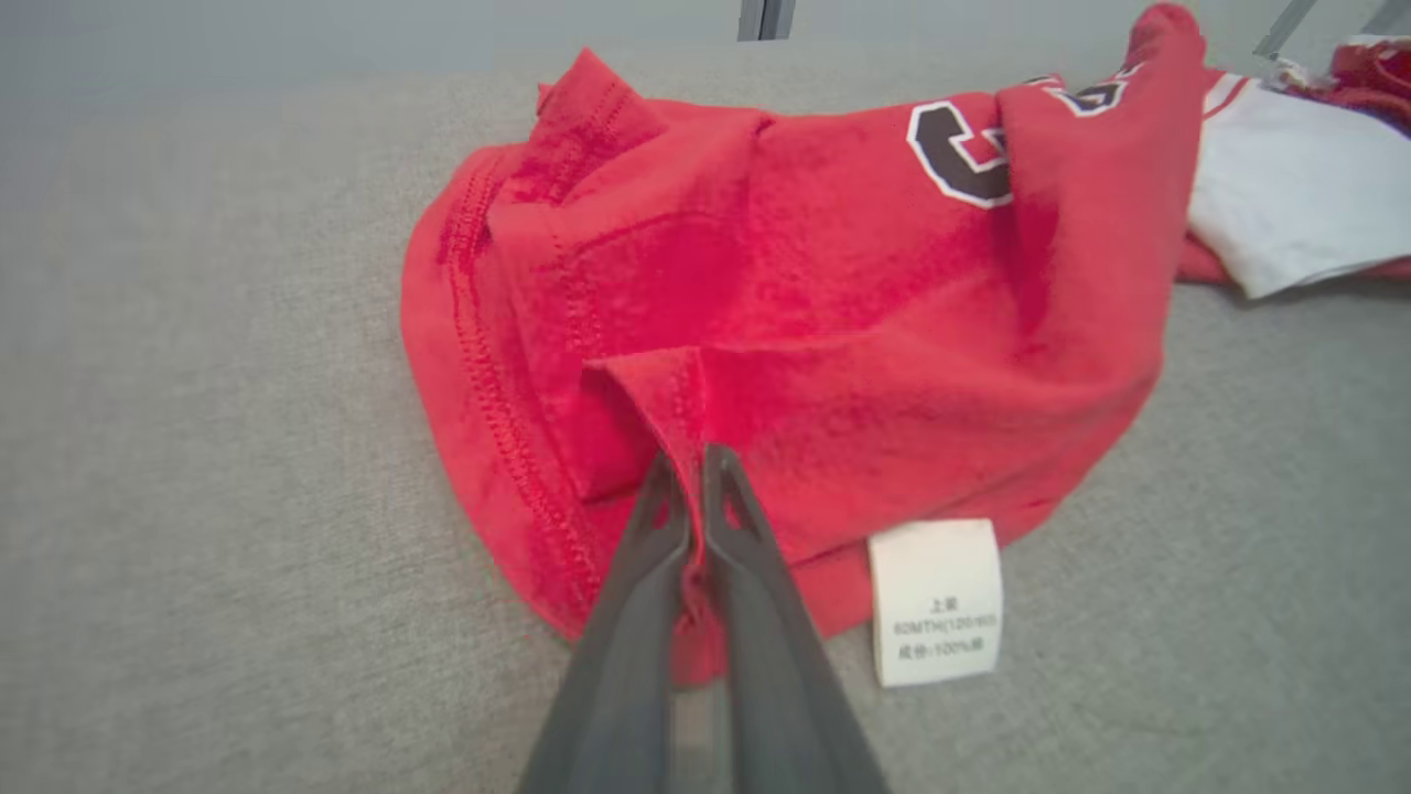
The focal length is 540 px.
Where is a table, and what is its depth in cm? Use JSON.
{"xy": [165, 440], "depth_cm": 12.0}
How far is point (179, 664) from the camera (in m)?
0.096
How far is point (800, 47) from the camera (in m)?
0.317
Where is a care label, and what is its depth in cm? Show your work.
Location: (937, 601)
Edges: (933, 522), (942, 681)
Span in pixels = sqrt((942 - 933)**2 + (681 - 522)**2) = 159 px
True span ~ 3.2 cm
Distance = focal length * true span / span in pixels = 540 * 3.2 / 159 = 10.9 cm
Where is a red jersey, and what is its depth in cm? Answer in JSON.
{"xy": [860, 275], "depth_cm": 15.3}
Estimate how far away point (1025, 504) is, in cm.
12.5
